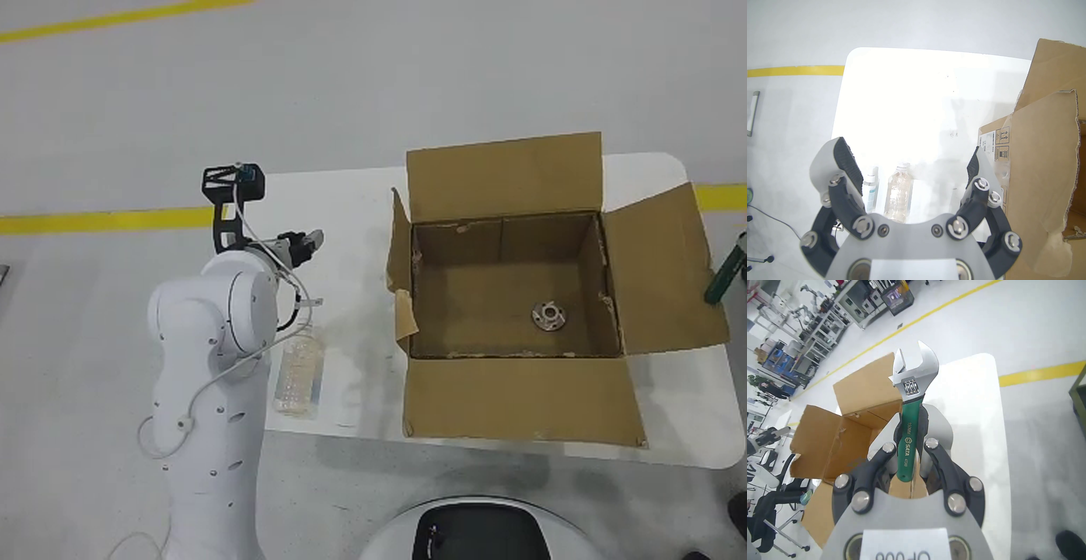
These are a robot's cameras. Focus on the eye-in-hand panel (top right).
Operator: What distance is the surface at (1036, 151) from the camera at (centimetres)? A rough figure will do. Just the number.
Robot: 17
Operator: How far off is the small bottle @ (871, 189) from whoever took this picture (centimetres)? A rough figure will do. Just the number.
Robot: 38
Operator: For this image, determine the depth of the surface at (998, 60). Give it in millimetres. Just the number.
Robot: 402
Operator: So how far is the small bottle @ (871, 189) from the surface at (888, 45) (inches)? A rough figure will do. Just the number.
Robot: 48
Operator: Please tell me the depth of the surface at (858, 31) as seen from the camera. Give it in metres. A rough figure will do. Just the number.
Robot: 1.14
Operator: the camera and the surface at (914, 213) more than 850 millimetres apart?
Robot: nope
